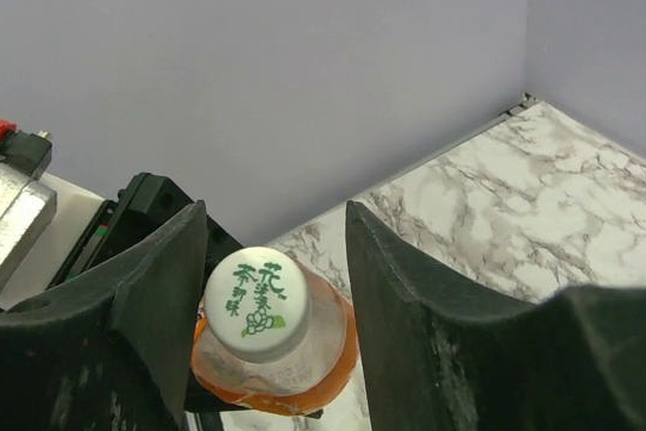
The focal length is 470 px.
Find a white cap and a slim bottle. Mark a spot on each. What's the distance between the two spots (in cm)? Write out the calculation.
White cap: pixel (256, 292), depth: about 11.9 cm
Slim bottle: pixel (274, 336), depth: about 11.3 cm
Difference in the image plane: about 1.0 cm
Depth difference = 11.9 - 11.3 = 0.6 cm
Total distance = sqrt(difference in the image plane^2 + depth difference^2) = sqrt(1.0^2 + 0.6^2) = 1.2 cm
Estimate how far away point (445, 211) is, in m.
0.731
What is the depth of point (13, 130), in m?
0.180
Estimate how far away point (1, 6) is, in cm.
48.4
